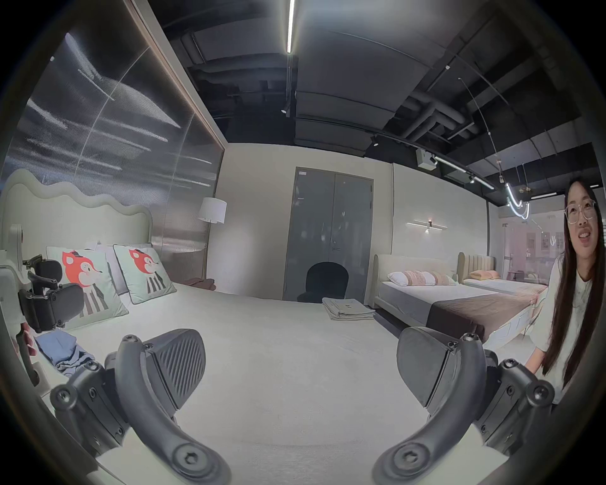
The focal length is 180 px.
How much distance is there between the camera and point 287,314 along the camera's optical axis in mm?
1069

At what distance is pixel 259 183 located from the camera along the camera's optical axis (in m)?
2.923

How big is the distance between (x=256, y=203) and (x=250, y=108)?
212.2 centimetres

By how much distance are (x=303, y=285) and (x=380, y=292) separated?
4.229 feet

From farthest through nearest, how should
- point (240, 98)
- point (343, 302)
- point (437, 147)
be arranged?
1. point (437, 147)
2. point (240, 98)
3. point (343, 302)

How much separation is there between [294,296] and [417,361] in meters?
2.944

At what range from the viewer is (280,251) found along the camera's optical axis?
9.591 feet

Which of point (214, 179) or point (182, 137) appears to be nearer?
point (182, 137)

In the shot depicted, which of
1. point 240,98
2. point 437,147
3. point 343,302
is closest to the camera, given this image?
point 343,302

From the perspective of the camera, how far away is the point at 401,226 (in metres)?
3.071

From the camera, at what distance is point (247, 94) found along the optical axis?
255.7 cm

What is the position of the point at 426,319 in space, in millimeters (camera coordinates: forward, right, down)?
(1494, 1304, 801)

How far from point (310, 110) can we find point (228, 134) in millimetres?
1854

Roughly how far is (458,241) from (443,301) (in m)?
2.785

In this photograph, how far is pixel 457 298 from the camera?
151.5 centimetres

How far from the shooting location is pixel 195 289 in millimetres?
1267

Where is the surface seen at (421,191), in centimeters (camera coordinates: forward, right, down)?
(311.4, 246.5, -108.0)

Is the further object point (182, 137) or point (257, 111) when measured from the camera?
point (257, 111)

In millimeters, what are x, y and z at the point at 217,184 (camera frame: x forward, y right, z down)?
(2877, -1521, -1047)

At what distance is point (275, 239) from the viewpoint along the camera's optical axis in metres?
2.920

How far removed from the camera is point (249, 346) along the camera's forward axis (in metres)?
0.631

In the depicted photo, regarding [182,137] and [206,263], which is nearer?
[182,137]

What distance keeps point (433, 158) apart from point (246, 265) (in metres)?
3.657
